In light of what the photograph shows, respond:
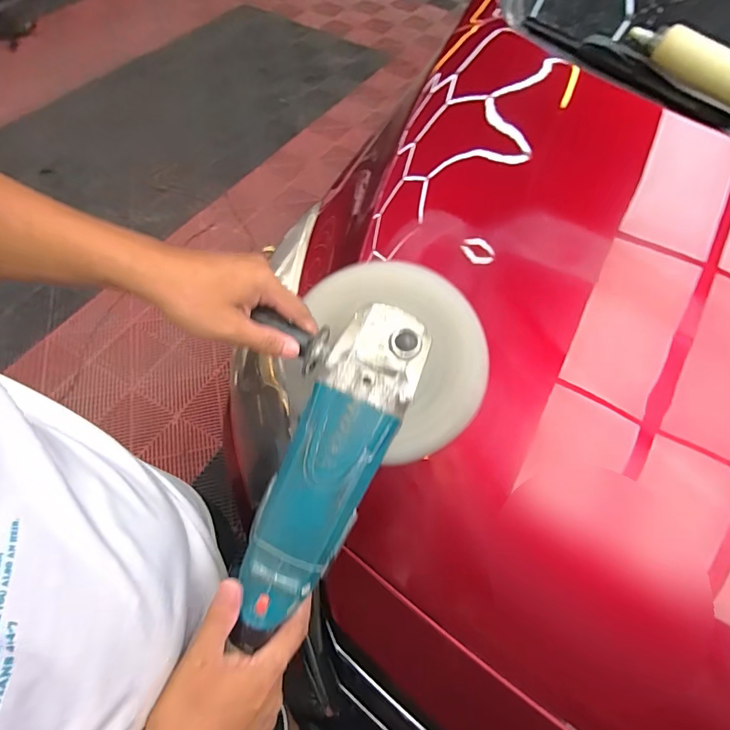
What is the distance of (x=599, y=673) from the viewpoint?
0.63m

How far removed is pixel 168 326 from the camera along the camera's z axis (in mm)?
1635

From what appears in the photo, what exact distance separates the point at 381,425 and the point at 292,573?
143 mm

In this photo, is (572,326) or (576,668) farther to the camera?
(576,668)

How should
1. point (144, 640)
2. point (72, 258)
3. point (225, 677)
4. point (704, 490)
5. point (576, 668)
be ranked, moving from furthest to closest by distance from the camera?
point (704, 490) > point (576, 668) > point (72, 258) > point (225, 677) > point (144, 640)

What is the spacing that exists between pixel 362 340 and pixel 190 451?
3.840ft

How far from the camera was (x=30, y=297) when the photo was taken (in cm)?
173.3

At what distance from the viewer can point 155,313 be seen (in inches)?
64.69

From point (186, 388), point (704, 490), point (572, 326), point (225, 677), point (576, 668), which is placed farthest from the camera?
point (186, 388)

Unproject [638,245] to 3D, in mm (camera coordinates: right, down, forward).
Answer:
(1284, -547, 2043)

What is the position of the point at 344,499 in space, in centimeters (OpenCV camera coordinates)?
(-1.8, 11.7, 36.2)

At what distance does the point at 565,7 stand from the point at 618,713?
43.95 inches

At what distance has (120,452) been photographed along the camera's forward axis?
0.34 m

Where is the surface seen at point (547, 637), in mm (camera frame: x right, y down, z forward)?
(305, 459, 681)

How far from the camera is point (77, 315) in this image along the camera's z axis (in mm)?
1647

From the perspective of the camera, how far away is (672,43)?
24.73 inches

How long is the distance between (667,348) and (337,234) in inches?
75.29

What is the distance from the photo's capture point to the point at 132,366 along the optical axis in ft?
5.11

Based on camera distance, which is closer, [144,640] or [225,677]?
[144,640]

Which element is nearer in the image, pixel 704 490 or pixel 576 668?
pixel 576 668

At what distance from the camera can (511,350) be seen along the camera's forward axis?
0.53m

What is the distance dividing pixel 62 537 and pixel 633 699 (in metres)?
0.78

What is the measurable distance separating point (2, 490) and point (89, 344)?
1570mm
